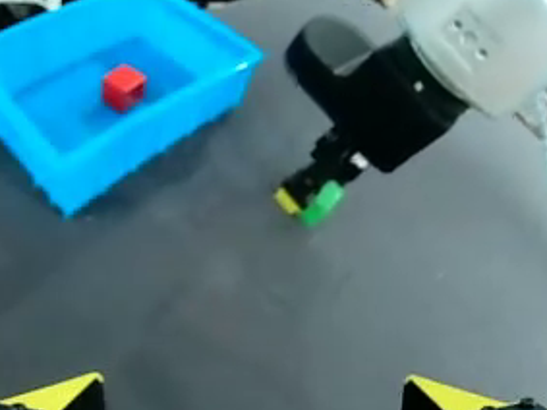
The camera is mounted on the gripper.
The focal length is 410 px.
Tell me how far into the scene the blue plastic box @ [120, 155] sits, measured from the camera.
Options: 11.5 inches | 21.9 inches
11.5 inches

camera-to-red cube @ [124, 86] minus camera-to-point [8, 184]?
Options: 3.9 inches | 1.5 inches | 2.4 inches
2.4 inches

Quick one: point [484, 111] nearer the lens than point [412, 175]?
Options: No | Yes
Yes

Please tell me the depth of point [190, 14] as seen from the camera.
Options: 14.9 inches | 9.6 inches
14.9 inches

Which would the camera see as farther away: point [244, 248] or point [221, 111]?
Options: point [221, 111] | point [244, 248]
point [221, 111]

how far apart the red cube @ [124, 86] and point [221, 111]
Options: 38.2 inches | 17.9 inches | 3.9 inches | 8.4 inches
3.9 inches

